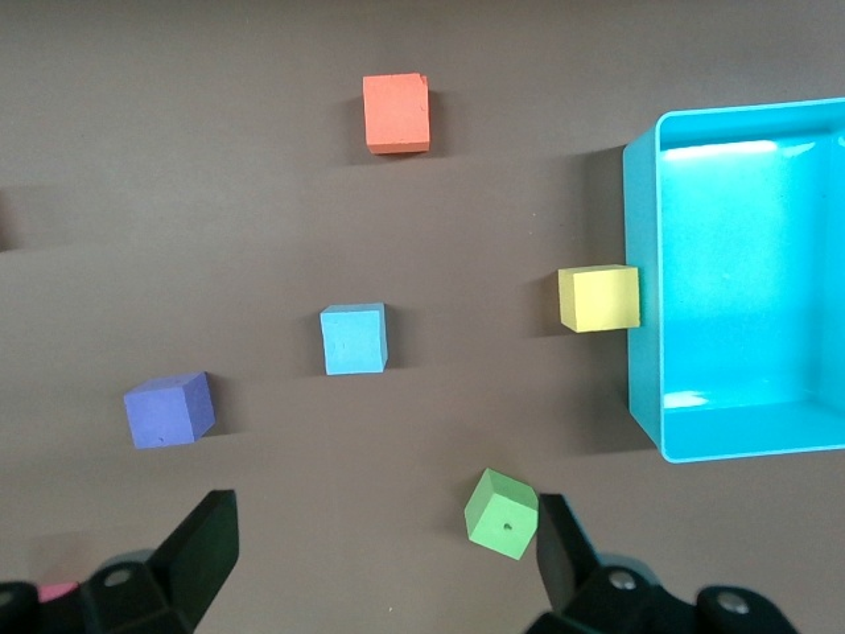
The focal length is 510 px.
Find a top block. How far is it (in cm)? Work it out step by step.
Position in the image: (394, 98)
Edges: (364, 115), (427, 111)
Span in the image = √((427 − 364)² + (115 − 111)²) = 63 px
Real span ≈ 5.9 cm
Distance = focal length × real span ÷ span in the image = 510 × 5.9 ÷ 63 = 47.8 cm
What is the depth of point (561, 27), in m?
0.517
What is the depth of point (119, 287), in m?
0.555
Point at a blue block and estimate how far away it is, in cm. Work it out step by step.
Position in the image: (168, 410)
Edges: (163, 378), (176, 444)
Span in the image = √((176 − 163)² + (444 − 378)²) = 67 px
Real span ≈ 7.2 cm
Distance = focal length × real span ÷ span in the image = 510 × 7.2 ÷ 67 = 54.8 cm
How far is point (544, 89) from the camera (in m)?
0.526
